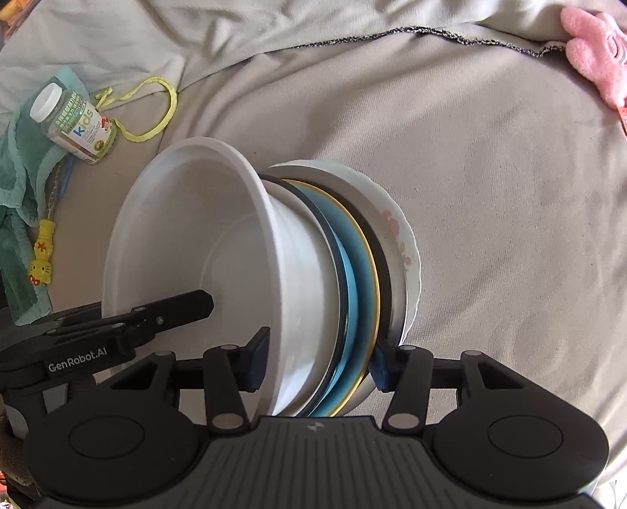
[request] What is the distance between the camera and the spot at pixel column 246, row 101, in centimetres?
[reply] 30.8 cm from the camera.
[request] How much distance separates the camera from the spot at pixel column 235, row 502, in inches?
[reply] 1.3 in, roughly.
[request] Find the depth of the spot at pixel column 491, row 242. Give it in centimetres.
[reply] The camera is 22.2 cm from the spot at pixel column 491, row 242.
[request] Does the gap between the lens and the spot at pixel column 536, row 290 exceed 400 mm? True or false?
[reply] false
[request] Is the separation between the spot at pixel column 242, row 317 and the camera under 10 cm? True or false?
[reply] false
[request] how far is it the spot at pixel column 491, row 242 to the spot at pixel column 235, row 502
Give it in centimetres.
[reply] It's about 25.6 cm.
